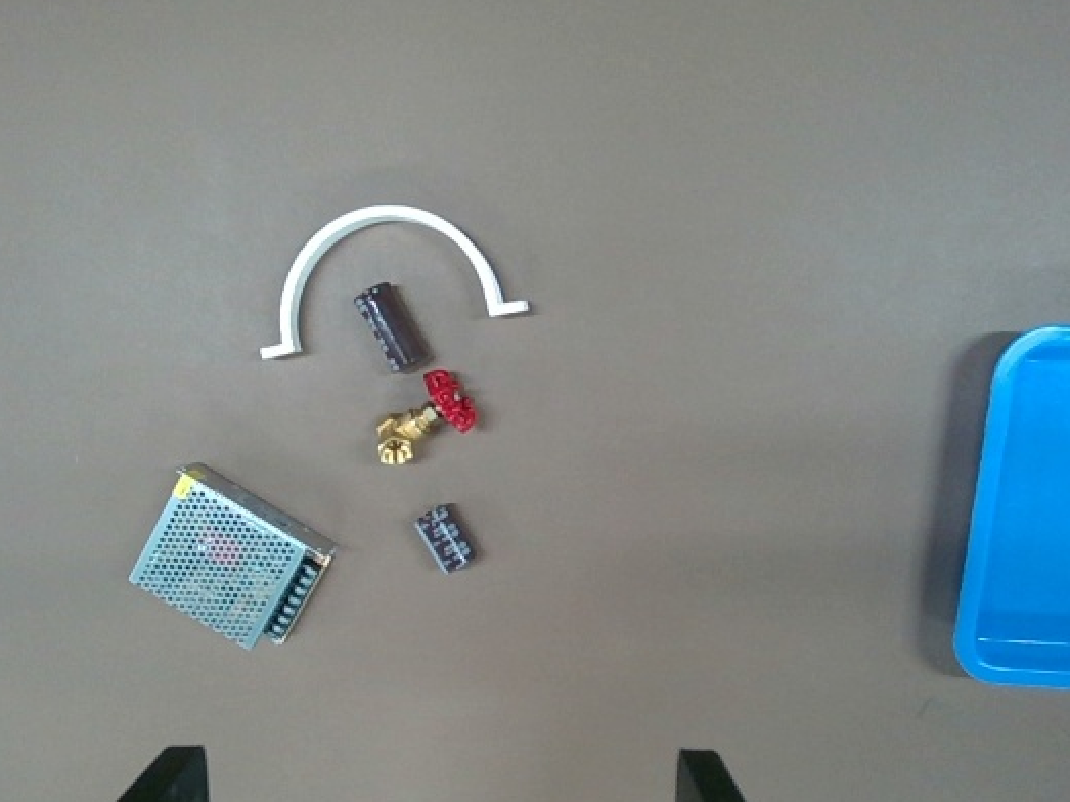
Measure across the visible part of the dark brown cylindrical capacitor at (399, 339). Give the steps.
Actual span ~ 6.4 cm
Opposite edges: (372, 289), (415, 368)
Apparent span = sqrt((415 - 372)**2 + (368 - 289)**2) = 90 px
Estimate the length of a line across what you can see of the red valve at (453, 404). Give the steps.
Actual span ~ 4.8 cm
Opposite edges: (431, 372), (469, 427)
Apparent span = sqrt((469 - 431)**2 + (427 - 372)**2) = 67 px
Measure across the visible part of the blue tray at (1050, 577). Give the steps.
Actual span ~ 26.3 cm
Opposite edges: (1047, 328), (1047, 686)
Apparent span = 686 - 328 = 358 px
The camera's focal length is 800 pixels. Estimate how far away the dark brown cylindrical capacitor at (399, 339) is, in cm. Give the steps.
Distance = focal length * actual span / apparent span = 800 * 6.4 / 90 = 56.9 cm
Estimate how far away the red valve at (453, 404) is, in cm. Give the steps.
Distance = focal length * actual span / apparent span = 800 * 4.8 / 67 = 57.3 cm
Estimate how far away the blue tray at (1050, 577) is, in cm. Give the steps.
Distance = focal length * actual span / apparent span = 800 * 26.3 / 358 = 58.8 cm
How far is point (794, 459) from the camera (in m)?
0.600
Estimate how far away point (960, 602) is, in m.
0.582
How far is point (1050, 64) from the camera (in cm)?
54.1
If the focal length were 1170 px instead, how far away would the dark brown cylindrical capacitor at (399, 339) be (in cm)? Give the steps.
Distance = focal length * actual span / apparent span = 1170 * 6.4 / 90 = 83.2 cm
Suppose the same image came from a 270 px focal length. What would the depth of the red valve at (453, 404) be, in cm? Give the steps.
Distance = focal length * actual span / apparent span = 270 * 4.8 / 67 = 19.3 cm
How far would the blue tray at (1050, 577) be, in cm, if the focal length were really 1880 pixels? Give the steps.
Distance = focal length * actual span / apparent span = 1880 * 26.3 / 358 = 138.1 cm
